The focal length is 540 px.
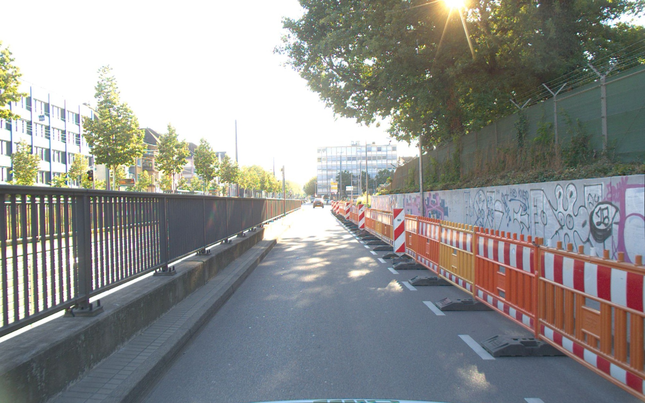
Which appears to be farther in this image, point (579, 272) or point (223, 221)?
point (223, 221)

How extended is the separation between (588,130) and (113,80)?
18.9 meters

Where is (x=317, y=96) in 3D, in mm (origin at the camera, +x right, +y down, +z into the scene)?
(-631, -6166, 34329)

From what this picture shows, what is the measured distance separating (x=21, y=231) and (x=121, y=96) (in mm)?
21817

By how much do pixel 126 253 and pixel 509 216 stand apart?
34.9 ft

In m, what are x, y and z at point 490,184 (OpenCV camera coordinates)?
(4.93, -0.40, 16.40)

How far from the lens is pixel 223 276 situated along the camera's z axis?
31.2 feet

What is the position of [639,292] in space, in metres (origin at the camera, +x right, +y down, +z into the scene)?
(4.50, 1.30, 7.84)

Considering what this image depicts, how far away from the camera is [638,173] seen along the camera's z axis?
842 cm

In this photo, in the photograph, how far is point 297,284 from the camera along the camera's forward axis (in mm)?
9772

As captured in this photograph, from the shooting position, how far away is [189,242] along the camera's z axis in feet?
27.5

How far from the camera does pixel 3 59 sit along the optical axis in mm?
13790

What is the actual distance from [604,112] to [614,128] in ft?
1.85

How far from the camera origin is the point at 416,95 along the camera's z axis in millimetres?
19616

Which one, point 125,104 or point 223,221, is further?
point 125,104

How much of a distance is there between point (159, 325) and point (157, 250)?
3.64 feet

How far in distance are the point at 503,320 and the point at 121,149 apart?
20.0m

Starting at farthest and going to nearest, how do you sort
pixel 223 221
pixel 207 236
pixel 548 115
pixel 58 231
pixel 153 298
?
1. pixel 548 115
2. pixel 223 221
3. pixel 207 236
4. pixel 153 298
5. pixel 58 231

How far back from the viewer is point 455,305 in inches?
296

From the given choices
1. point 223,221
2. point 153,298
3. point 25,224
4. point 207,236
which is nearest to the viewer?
point 25,224

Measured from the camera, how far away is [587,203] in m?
9.89

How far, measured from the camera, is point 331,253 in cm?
1544

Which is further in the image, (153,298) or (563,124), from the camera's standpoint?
(563,124)
